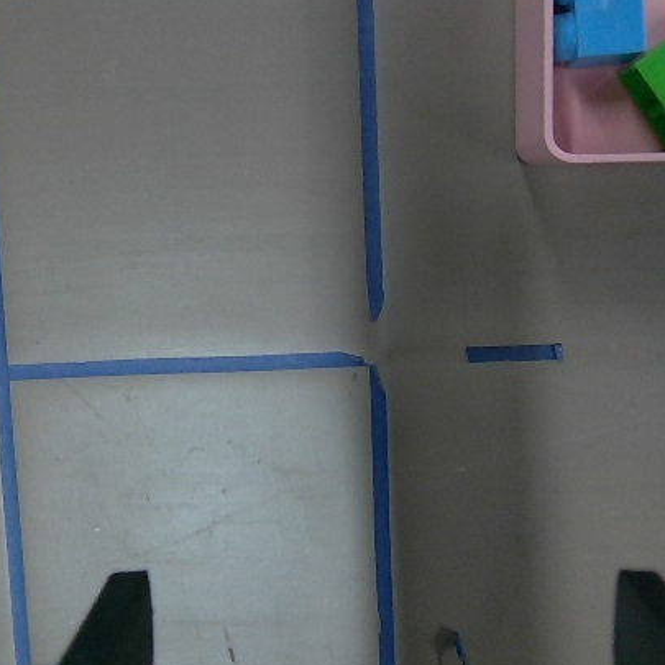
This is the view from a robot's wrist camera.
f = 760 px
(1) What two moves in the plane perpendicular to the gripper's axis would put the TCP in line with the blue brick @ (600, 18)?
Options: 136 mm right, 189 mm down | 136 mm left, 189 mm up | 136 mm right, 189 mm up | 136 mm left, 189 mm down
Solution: 136 mm right, 189 mm up
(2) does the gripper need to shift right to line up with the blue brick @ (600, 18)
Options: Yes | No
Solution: Yes
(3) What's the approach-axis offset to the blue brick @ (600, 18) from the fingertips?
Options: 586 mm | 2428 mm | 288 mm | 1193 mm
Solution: 288 mm
